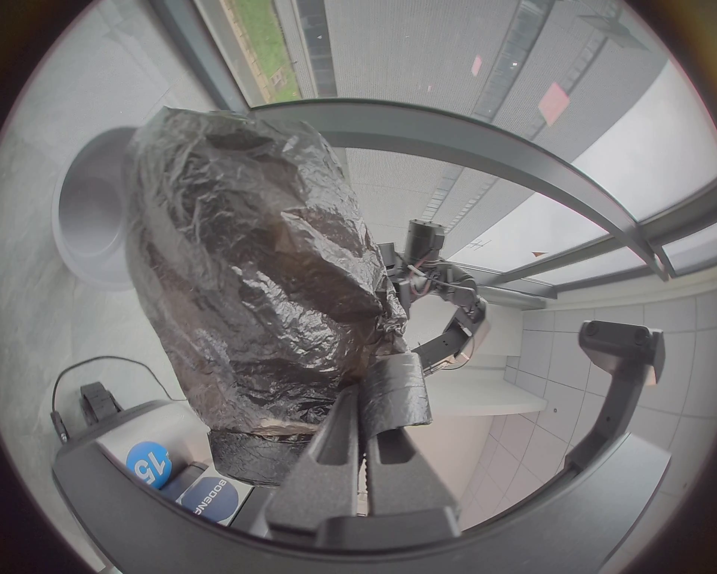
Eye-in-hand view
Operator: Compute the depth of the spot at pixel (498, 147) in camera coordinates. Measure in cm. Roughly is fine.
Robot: 42cm.
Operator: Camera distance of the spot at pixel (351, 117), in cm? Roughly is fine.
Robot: 43cm.
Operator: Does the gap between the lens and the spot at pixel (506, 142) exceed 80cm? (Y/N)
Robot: N.
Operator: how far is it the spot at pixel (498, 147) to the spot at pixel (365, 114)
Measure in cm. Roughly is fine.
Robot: 41cm.
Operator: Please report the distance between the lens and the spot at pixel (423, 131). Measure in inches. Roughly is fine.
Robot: 17in.
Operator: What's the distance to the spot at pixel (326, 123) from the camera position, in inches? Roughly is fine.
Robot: 17in.
